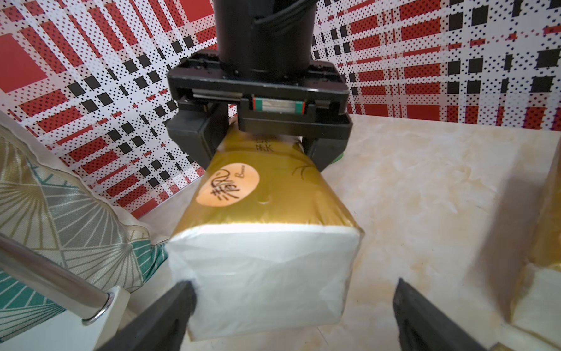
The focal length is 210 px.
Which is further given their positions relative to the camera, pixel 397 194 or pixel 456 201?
pixel 397 194

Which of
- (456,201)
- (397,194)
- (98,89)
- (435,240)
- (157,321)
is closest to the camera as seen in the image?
(157,321)

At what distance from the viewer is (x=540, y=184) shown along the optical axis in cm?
21.1

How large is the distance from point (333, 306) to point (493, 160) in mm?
299

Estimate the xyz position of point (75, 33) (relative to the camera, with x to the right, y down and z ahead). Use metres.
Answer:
(-0.393, -0.256, 0.424)

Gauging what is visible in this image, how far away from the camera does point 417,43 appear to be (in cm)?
38.5

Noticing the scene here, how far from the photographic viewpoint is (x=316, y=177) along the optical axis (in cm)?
11.1

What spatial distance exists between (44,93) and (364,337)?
0.643m

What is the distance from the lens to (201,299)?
9.2 cm

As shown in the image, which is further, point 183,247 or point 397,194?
point 397,194

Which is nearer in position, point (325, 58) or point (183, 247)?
point (183, 247)

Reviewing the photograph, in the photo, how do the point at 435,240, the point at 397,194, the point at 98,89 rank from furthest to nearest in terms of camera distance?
the point at 98,89
the point at 397,194
the point at 435,240

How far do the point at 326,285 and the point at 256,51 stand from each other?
0.112 m

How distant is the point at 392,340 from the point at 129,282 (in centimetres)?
33.5

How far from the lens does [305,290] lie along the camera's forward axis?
0.094m

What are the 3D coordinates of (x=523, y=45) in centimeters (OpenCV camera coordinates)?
(34.6, -17.3, 28.5)

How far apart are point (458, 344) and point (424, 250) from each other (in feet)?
0.590

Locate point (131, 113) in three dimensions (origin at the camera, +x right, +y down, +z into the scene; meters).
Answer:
(-0.348, -0.135, 0.512)

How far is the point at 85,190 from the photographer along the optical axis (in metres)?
0.276

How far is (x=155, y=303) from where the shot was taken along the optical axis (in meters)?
0.083

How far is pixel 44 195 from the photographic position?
237 millimetres

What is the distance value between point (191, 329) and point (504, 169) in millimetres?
345

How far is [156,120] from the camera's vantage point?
0.543 metres
